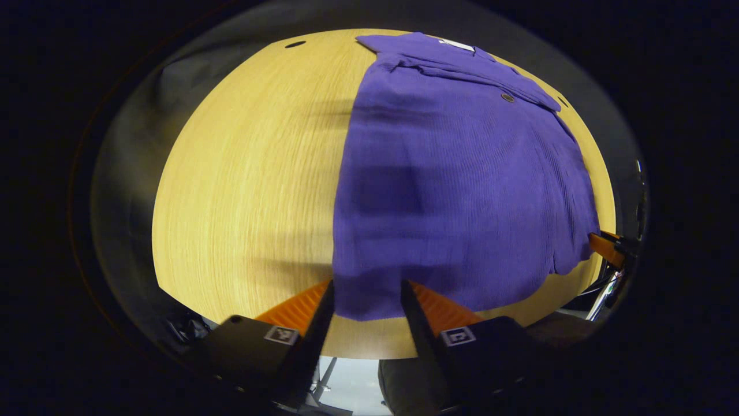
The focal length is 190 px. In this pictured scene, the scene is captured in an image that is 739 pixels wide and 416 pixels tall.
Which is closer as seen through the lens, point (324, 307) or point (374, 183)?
point (324, 307)

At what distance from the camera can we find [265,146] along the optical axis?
0.17m

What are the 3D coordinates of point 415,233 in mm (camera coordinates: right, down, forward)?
(38, 20, 147)

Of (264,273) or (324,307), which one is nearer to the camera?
(324,307)

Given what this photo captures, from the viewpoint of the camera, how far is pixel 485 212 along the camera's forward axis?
5.83 inches

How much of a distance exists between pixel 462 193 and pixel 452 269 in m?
0.08

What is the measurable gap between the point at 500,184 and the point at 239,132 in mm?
317

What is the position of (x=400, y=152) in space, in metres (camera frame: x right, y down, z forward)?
(0.028, -0.061, 0.159)

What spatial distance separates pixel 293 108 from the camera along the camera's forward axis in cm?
17.7

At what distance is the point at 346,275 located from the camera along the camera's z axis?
5.53 inches

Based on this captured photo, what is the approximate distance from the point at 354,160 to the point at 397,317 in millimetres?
164

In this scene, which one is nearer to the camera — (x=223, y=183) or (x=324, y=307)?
(x=324, y=307)

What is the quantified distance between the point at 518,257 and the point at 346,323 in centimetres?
18.1

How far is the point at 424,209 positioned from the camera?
0.15 metres

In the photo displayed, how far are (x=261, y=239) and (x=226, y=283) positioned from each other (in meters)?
0.09

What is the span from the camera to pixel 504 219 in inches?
5.73

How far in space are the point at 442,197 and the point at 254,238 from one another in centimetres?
18.1

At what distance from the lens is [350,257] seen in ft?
0.47

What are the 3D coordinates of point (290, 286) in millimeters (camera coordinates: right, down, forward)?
(-72, 77, 146)

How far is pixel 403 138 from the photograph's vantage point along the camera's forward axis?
0.16 meters

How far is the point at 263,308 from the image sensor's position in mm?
141
